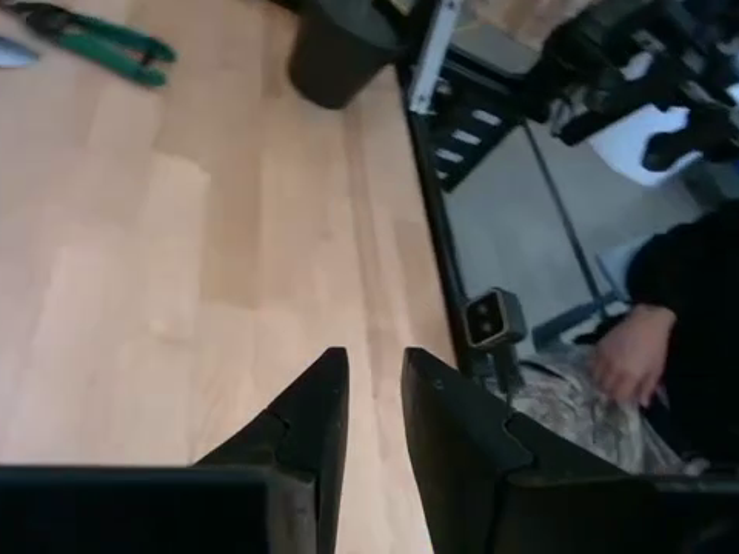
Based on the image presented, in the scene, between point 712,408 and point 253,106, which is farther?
point 712,408

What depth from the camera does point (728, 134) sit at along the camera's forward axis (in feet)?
1.62

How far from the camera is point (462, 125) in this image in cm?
80.5

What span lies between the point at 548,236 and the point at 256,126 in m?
2.15

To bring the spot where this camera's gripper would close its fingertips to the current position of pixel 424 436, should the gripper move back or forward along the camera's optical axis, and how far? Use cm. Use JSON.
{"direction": "back", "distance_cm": 2.1}

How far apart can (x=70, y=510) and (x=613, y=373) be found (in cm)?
81.8

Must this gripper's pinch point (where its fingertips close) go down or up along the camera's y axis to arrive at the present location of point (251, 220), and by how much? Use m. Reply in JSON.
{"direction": "up", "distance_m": 0.068}

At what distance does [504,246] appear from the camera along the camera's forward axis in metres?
2.17

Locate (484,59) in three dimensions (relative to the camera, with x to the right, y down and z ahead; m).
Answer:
(0.179, -0.345, 0.807)

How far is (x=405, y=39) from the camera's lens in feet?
1.73

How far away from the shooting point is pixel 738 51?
0.48 meters

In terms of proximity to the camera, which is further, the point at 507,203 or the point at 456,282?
the point at 507,203

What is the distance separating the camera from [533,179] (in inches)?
104.26

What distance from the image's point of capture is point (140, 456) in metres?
0.28

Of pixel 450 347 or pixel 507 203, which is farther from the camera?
pixel 507 203

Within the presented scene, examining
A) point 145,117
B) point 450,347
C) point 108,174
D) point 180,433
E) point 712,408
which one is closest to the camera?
point 180,433

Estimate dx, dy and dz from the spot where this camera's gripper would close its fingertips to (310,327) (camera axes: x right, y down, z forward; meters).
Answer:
(-0.048, 0.020, 0.285)

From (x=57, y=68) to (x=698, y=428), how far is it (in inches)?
34.47

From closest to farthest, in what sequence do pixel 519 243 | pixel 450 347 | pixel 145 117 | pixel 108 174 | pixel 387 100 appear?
pixel 108 174
pixel 145 117
pixel 450 347
pixel 387 100
pixel 519 243

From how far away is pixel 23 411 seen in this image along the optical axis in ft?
0.85

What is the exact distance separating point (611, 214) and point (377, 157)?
107.36 inches

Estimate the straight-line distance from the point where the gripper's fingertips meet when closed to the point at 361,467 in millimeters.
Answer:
272

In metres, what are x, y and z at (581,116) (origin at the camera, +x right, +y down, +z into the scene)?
(0.233, -0.178, 0.573)

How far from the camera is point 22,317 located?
0.929ft

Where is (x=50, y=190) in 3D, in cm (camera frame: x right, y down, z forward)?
(-22.6, -6.2, 33.3)

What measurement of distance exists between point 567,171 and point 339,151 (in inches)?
105.97

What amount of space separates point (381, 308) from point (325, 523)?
15.00 inches
